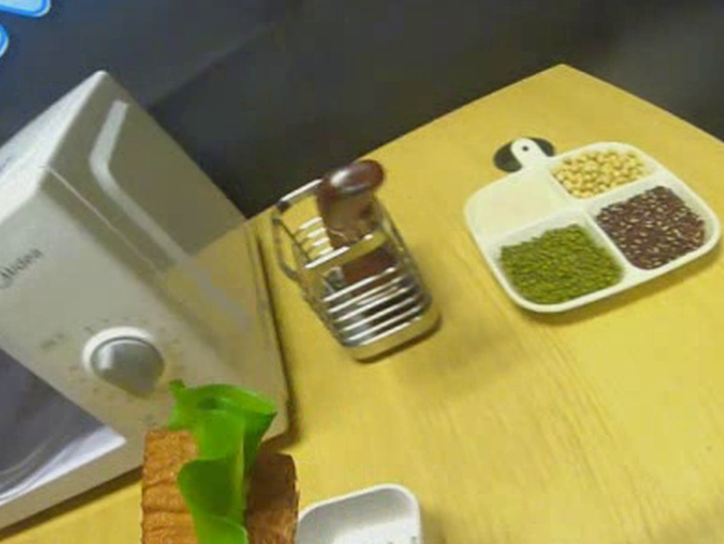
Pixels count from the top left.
So how far away from us is the white microwave near 52,319 in this picture? Round it.
Answer:
The distance from the camera to the white microwave near 52,319 is 27 centimeters.
Does point 538,198 appear deeper in the image than the wooden table near 675,520? Answer yes or no.
Answer:
yes
Has point 339,115 got more than 110 centimeters of space between it and the camera? Answer yes or no.
Answer:
no
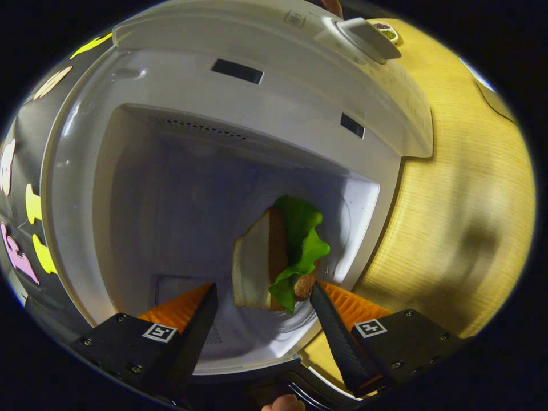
So how far away from us is the microwave near 237,96 in this picture? Round it.
Answer:
The distance from the camera to the microwave near 237,96 is 6 centimeters.
Does point 279,83 appear deeper in the image than point 298,154? Answer yes or no.
Answer:
no
Has point 177,302 got more than 6 centimeters of space between it and the camera? Answer yes or no.
Answer:
yes
